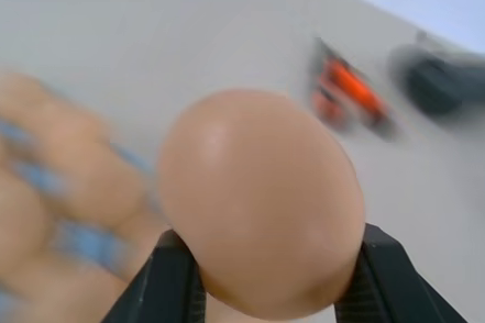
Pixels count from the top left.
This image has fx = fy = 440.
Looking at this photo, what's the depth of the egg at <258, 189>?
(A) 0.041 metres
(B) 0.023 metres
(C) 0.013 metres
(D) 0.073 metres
D
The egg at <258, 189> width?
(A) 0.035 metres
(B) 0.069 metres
A
